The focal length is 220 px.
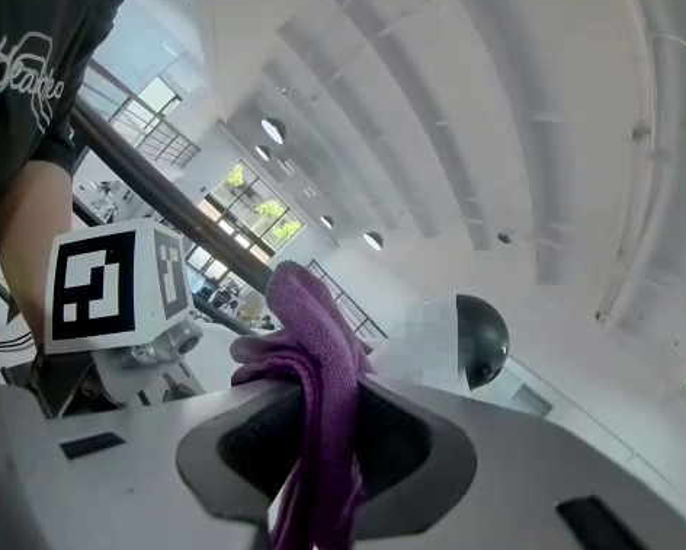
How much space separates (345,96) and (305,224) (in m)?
4.520

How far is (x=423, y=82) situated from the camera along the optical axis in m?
2.389

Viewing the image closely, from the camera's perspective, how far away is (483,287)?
433.9 centimetres

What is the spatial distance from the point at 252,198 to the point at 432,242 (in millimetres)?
5941

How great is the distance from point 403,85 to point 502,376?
634.5 cm

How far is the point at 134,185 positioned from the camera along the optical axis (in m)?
0.460

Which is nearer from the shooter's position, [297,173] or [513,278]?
[513,278]

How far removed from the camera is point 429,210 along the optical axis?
16.810 feet

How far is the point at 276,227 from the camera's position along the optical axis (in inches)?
290.86

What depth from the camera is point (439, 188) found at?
4154 mm

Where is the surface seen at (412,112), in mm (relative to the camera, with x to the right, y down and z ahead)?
(1084, -2471, 2826)

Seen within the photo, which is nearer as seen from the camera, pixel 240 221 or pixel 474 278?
pixel 474 278

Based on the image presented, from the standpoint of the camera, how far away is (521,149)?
6.660 feet

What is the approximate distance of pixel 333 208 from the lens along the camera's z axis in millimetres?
7263

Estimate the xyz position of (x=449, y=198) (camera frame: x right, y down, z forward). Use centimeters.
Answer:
(220.0, -154.8, 412.8)

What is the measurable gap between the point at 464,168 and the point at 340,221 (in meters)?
4.685

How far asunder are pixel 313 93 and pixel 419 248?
4694 millimetres

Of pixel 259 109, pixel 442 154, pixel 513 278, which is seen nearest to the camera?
pixel 442 154

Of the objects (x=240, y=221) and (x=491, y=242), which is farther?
(x=240, y=221)

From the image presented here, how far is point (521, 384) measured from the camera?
13.505 ft

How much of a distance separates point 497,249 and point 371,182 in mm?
3464

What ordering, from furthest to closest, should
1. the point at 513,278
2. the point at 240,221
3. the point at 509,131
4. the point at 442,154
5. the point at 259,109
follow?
1. the point at 240,221
2. the point at 259,109
3. the point at 513,278
4. the point at 442,154
5. the point at 509,131

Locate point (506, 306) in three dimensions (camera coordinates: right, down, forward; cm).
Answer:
(325.8, 63.7, 382.2)
